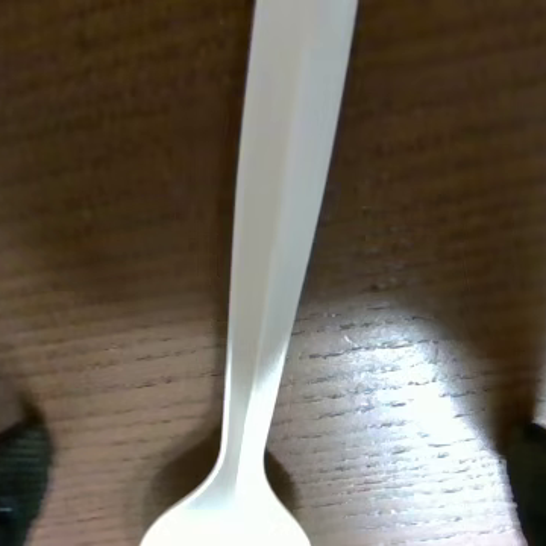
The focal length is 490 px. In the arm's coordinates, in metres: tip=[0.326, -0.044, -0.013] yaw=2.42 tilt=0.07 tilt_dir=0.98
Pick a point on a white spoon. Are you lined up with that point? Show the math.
White spoon: pixel (232, 513)
Where the gripper would land: (267, 448)
Offset right in the image ≈ -0.006 m
Offset up in the image ≈ -0.012 m
Image right, in the arm's axes = (cos(yaw), sin(yaw)) = (cos(2.42), sin(2.42)) = (-0.751, 0.661)
Image up, in the arm's axes = (-sin(yaw), cos(yaw)) = (-0.661, -0.751)
Move = offset right × image right + offset up × image up = -0.006 × (-0.751, 0.661) + (-0.012) × (-0.661, -0.751) = (0.012, 0.005) m
Goal = tip + move = (0.326, -0.044) + (0.012, 0.005) = (0.338, -0.039) m
Length of the move = √(0.012² + 0.005²) = 0.013 m
Lined up (within 0.02 m)? 0.013 < 0.02, so yes
